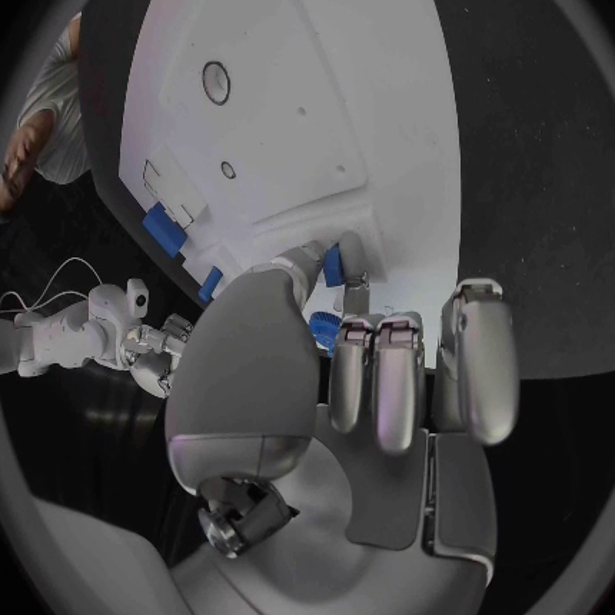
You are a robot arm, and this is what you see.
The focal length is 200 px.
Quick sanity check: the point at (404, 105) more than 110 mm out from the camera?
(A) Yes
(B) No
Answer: B
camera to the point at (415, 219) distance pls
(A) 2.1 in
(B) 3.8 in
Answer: B
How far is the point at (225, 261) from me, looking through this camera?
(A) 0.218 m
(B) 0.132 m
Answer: A
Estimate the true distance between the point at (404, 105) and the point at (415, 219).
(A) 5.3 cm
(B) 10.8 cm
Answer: A
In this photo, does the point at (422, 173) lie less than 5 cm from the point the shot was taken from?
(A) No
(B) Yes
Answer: A
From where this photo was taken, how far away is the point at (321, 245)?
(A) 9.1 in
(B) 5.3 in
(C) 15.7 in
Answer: B
